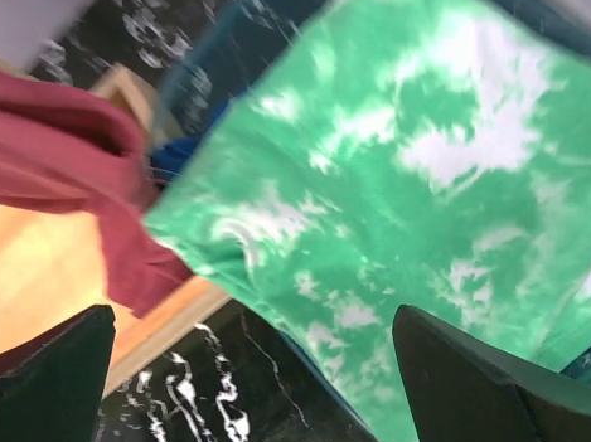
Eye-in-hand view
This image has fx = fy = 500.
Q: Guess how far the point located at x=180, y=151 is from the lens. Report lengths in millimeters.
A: Around 334 mm.
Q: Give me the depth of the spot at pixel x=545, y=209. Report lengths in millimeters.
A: Around 240 mm.
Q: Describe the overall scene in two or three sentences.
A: A green and white mottled cloth is draped over what looks like a bluish container on a black surface with white marbling. To the left, a dark red cloth lies over a light wooden object. Two dark gripper fingers reach in from the lower part of the view.
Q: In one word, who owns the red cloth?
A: Unknown
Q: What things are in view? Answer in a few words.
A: Green-and-white cloth, dark red cloth, bluish container, light wooden object, black marbled surface, gripper fingers.
